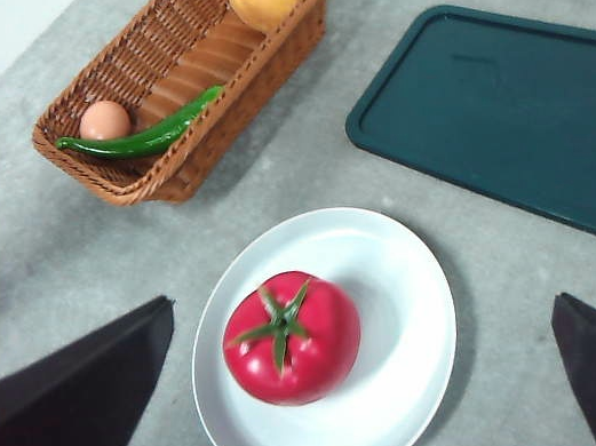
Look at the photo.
Prompt: Up or down, and how much, to bring the fingers in line with the tomato near 293,334 in the wrist camera picture in m? Use signs: + is down.
Response: 0.115

Prompt: Up or down, and how much, to bring the fingers in line with the plate near 374,416 in the wrist camera picture in m? Use signs: + is down.
Response: 0.174

Prompt: how much do we shift the wrist sideways to center the fingers on the tomato near 293,334
[m] Use signs: + is left.
Response: 0.041

Prompt: fingertips to the green vegetable near 151,142, forward component along the tool axis only in m?
Response: 0.343

Prompt: The green vegetable near 151,142 sideways from the fingers: how far in m? Count left as positive.
Response: 0.189

Prompt: Would the gripper have to move left or right to meet the dark tray near 586,128?
Response: right

Prompt: Would the plate near 374,416 remain out ahead of the end effector after it moves 0.2 meters forward?
Response: Nope.

Prompt: How much do the fingers need to go left or right to get in line with the plate near 374,416 in m? Positive means left.
Response: -0.007

